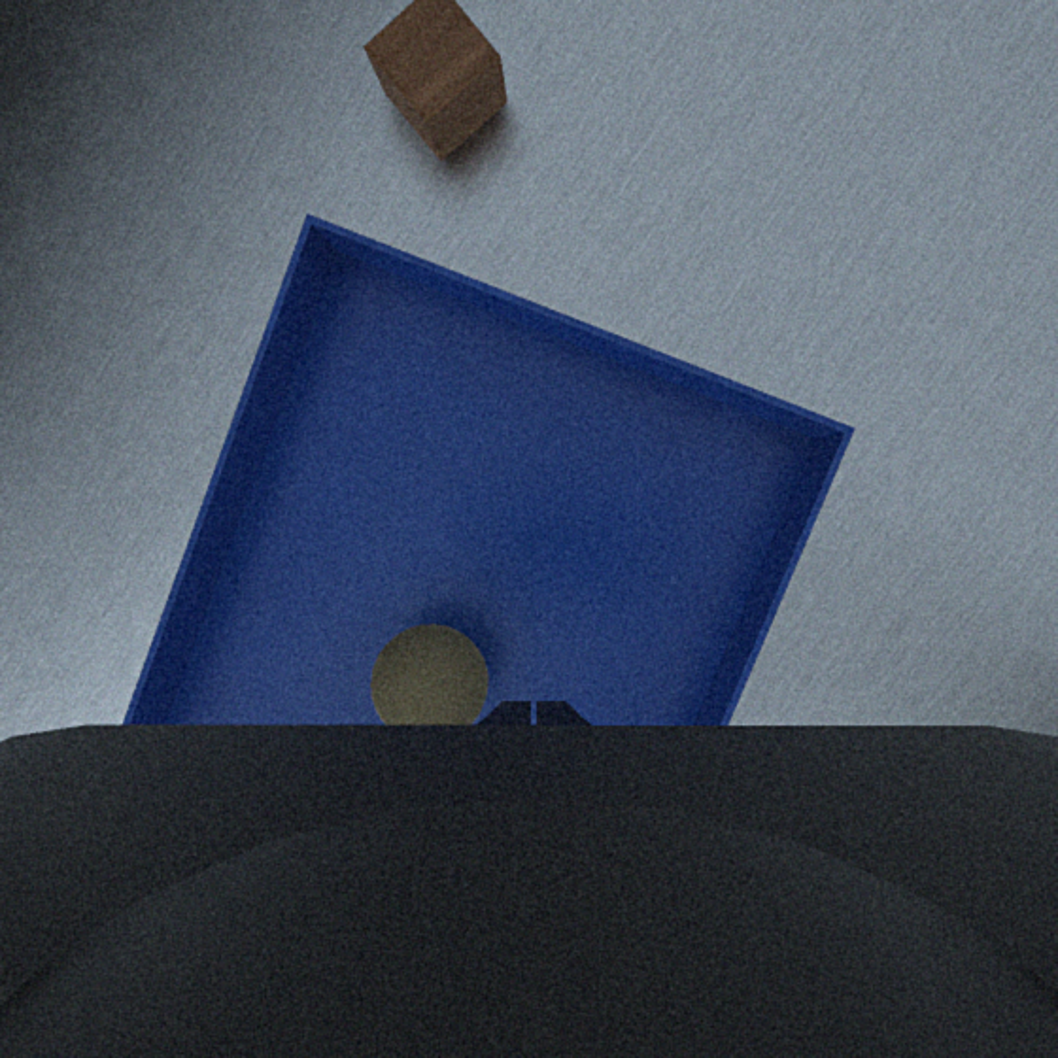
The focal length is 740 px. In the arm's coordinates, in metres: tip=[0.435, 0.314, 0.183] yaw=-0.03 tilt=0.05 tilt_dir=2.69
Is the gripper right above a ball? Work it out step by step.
Ball: pixel (429, 679)
Where the gripper would land: (549, 604)
Offset right in the image ≈ -0.039 m
Offset up in the image ≈ -0.019 m
Image right, in the arm's axes = (cos(yaw), sin(yaw)) = (cos(-0.03), sin(-0.03)) = (1.000, -0.030)
Image up, in the arm's axes = (-sin(yaw), cos(yaw)) = (0.030, 1.000)
Move = offset right × image right + offset up × image up = -0.039 × (1.000, -0.030) + (-0.019) × (0.030, 1.000) = (-0.040, -0.018) m
Goal = tip + move = (0.435, 0.314) + (-0.040, -0.018) = (0.395, 0.296) m
Distance to move = √((-0.040)² + (-0.018)²) = 0.044 m
Lined up (within 0.02 m)? 0.044 ≥ 0.02, so no
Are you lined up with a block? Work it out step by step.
Block: pixel (439, 72)
Where the gripper would land: (549, 604)
Offset right in the image ≈ -0.036 m
Offset up in the image ≈ 0.186 m
Image right, in the arm's axes = (cos(yaw), sin(yaw)) = (cos(-0.03), sin(-0.03)) = (1.000, -0.030)
Image up, in the arm's axes = (-sin(yaw), cos(yaw)) = (0.030, 1.000)
Move = offset right × image right + offset up × image up = -0.036 × (1.000, -0.030) + 0.186 × (0.030, 1.000) = (-0.030, 0.187) m
Goal = tip + move = (0.435, 0.314) + (-0.030, 0.187) = (0.405, 0.501) m
Distance to move = √((-0.030)² + 0.187²) = 0.189 m
Lined up (within 0.02 m)? 0.189 ≥ 0.02, so no
